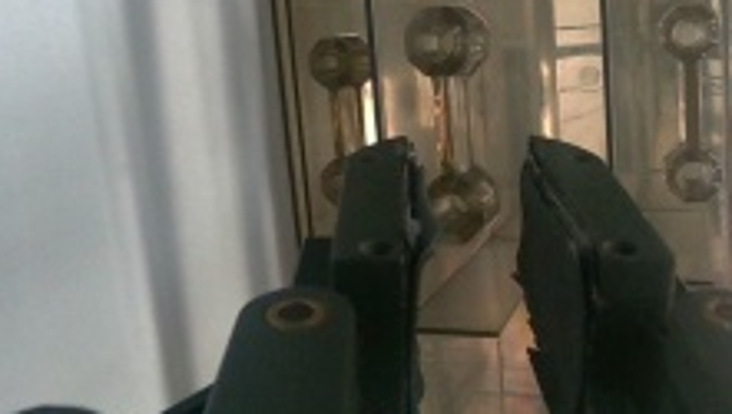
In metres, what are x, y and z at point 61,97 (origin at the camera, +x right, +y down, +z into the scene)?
(-0.046, -0.017, 0.111)

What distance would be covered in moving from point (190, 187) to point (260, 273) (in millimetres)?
30

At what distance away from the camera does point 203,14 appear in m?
0.140

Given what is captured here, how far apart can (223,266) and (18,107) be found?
5.4cm

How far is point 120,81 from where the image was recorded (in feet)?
0.398

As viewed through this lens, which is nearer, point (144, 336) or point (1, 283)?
point (1, 283)

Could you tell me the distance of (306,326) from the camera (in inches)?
2.77

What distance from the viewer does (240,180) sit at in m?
0.152

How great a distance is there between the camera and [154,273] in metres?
0.129

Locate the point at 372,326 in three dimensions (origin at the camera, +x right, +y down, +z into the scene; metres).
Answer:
(0.001, 0.012, 0.077)

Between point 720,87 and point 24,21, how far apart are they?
108 mm

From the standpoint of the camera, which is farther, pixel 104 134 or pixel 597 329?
pixel 104 134

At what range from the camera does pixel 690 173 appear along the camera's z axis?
0.115m

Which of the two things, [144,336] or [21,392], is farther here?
[144,336]

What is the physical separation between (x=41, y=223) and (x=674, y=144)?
100 millimetres

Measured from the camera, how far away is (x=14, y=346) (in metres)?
0.105

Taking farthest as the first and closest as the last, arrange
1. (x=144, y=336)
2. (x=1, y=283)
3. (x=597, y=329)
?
(x=144, y=336), (x=1, y=283), (x=597, y=329)

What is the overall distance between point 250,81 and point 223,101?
11 millimetres

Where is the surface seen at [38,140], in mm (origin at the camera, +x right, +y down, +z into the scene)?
(-48, -10, 107)

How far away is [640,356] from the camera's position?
0.245 feet

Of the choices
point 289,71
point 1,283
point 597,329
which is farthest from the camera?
point 289,71

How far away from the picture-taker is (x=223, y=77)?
0.479 ft
